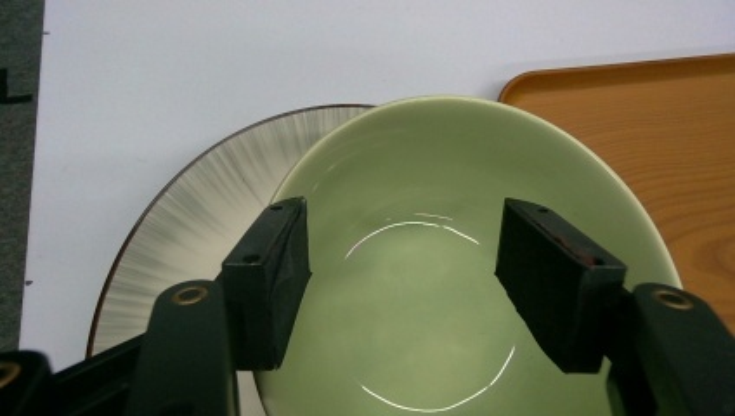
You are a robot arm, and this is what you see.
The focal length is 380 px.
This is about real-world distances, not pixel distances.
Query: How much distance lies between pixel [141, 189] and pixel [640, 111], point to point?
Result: About 275 mm.
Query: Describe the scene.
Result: A green bowl sits over a pale plate with a streaked rim and dark edge, on a white surface. Two dark gripper fingers reach in over the bowl. Part of a brown wood-grain tray is visible on the right.
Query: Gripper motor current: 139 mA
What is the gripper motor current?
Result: 139 mA
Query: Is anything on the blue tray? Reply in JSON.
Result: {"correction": "the tray is brown with a wood-grain look, not blue", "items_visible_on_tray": false}
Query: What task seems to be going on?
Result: Handling stacked dishes
